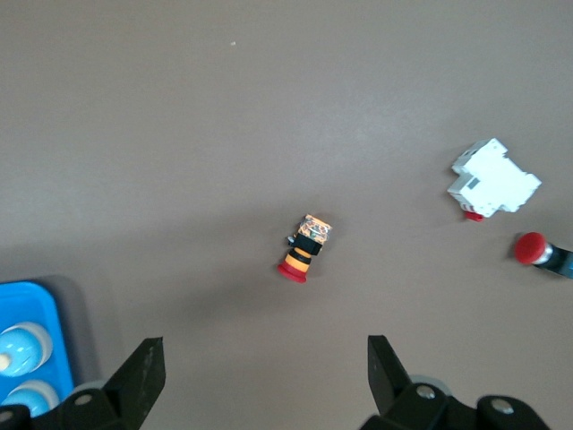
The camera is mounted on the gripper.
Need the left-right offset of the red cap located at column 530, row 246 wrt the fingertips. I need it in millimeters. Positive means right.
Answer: 286
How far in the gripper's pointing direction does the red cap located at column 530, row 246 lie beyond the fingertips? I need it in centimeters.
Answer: 22.2
